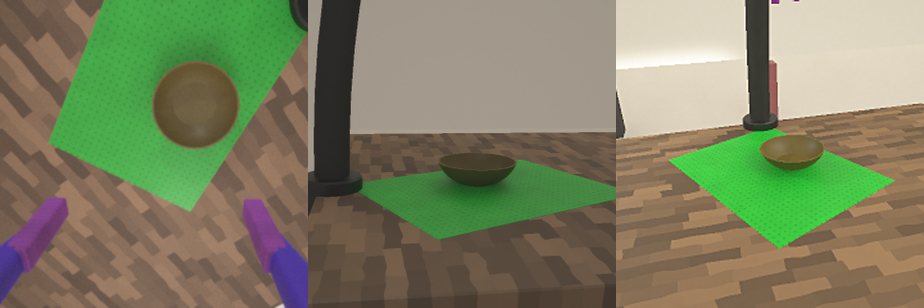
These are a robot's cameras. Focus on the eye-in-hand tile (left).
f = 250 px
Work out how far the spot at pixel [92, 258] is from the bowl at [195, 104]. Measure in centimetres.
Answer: 36.0 cm
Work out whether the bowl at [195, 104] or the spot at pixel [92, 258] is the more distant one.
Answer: the spot at pixel [92, 258]
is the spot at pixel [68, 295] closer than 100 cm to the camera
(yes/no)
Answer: yes
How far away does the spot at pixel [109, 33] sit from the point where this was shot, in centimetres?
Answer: 37.2 cm
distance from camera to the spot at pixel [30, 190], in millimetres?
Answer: 477 mm
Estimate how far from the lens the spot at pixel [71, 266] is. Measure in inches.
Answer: 20.8 in
